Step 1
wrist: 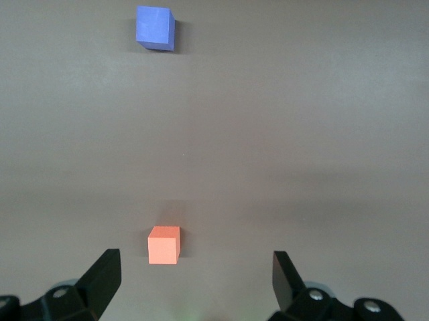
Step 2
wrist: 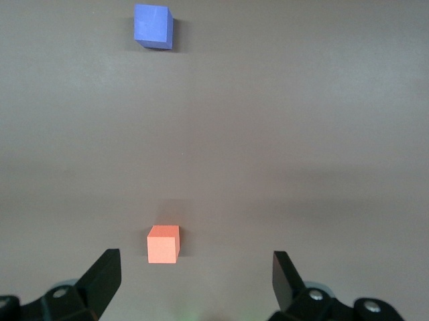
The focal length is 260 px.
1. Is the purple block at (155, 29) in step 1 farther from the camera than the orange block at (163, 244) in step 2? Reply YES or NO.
NO
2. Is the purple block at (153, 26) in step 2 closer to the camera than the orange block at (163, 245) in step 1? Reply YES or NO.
YES
